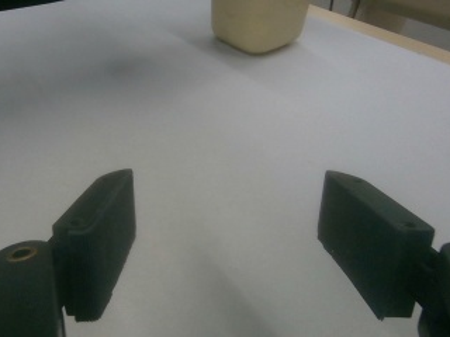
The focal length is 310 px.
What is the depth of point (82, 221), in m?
0.070
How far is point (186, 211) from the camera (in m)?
0.182
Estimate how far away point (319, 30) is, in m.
0.379
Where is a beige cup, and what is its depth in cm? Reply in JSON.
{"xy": [258, 24], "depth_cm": 29.7}
